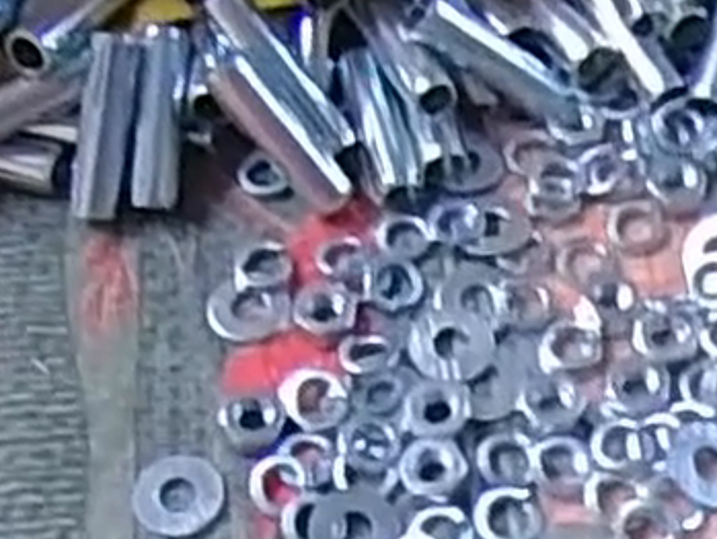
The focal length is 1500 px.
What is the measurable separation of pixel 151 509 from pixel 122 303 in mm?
51

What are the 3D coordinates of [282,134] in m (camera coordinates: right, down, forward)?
(-0.017, -0.031, 0.345)

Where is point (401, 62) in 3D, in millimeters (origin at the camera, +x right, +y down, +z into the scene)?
(10, -48, 352)

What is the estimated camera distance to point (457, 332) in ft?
1.094

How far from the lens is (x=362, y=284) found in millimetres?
341

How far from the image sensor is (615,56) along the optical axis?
0.365 meters

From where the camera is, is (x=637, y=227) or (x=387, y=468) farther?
(x=637, y=227)

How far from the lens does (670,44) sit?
0.356 m

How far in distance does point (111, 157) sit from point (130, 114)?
1.1 centimetres

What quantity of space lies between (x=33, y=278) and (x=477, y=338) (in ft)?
0.335

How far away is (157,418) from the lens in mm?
326

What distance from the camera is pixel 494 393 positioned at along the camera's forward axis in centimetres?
32.6

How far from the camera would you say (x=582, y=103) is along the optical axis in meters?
0.363

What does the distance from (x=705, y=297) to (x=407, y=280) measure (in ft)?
0.220

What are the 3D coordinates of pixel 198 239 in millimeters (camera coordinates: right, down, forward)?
(-37, -7, 352)

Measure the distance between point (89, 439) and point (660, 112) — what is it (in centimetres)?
15.2

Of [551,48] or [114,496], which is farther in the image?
[551,48]

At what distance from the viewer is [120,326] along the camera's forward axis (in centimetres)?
33.7

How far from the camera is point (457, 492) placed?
1.025ft

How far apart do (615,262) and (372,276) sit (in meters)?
0.056

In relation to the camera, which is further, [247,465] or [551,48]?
[551,48]
